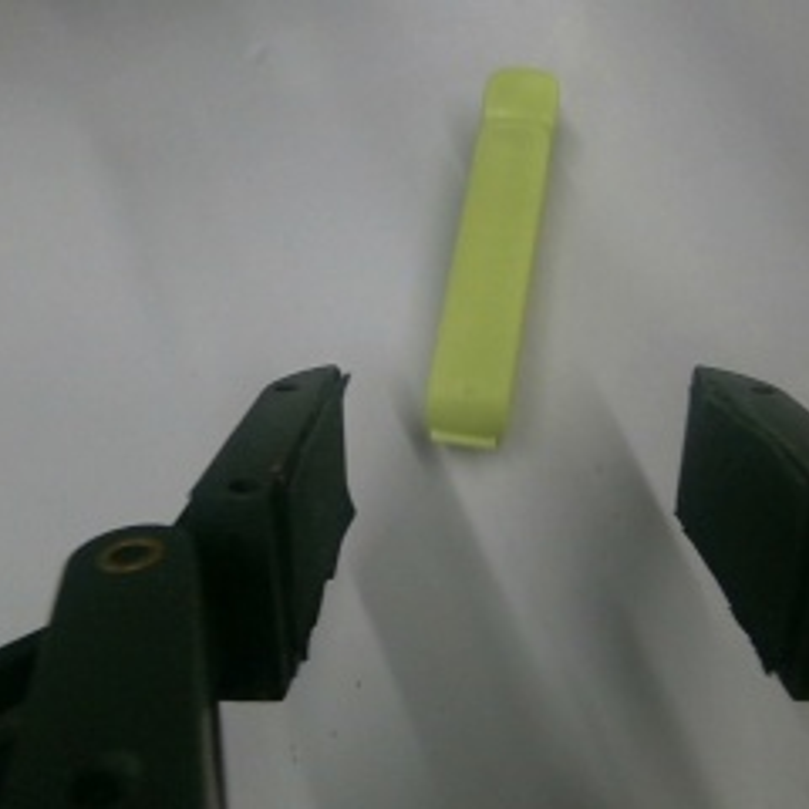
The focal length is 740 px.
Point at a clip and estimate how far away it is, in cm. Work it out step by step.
Pixel: (497, 254)
Opposite edges: (451, 251), (534, 264)
Size in the image = √((534 − 451)² + (264 − 251)²) = 84 px
Actual size ≈ 1.4 cm
Depth = focal length × actual size / size in the image = 740 × 1.4 / 84 = 12.3 cm
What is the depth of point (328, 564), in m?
0.087
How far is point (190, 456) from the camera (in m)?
0.122
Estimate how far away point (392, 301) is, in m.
0.128
